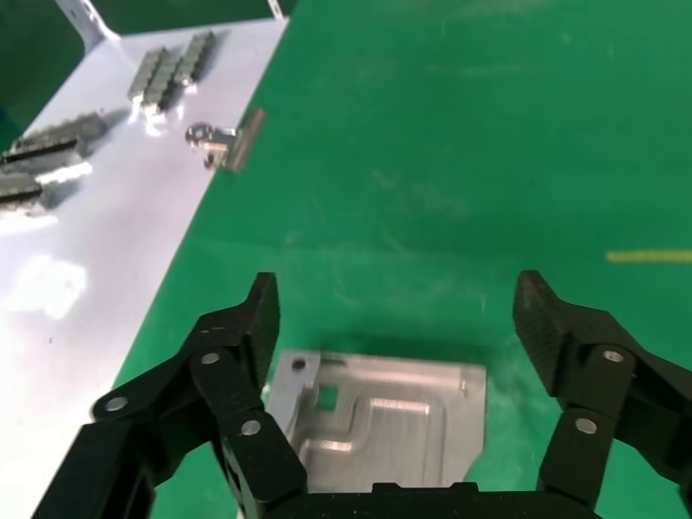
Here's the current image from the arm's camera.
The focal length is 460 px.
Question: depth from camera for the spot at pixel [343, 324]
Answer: about 28.4 centimeters

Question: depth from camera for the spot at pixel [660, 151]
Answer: about 29.3 centimeters

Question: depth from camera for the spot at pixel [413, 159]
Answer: about 34.2 centimeters

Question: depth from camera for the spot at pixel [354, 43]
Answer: about 43.5 centimeters

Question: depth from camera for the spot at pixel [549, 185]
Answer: about 30.0 centimeters

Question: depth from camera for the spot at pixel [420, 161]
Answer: about 34.0 centimeters

